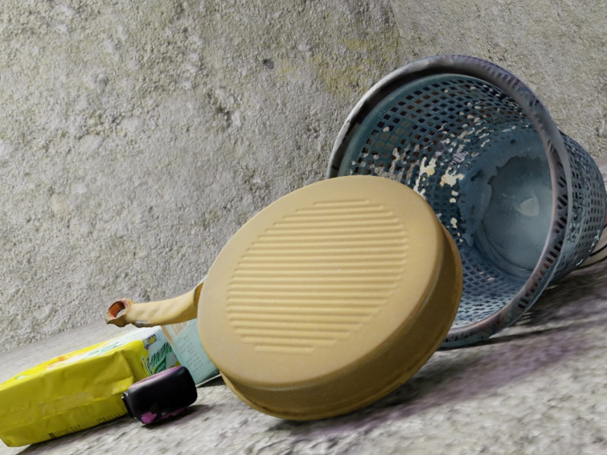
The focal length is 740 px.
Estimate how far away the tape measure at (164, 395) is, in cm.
64.9
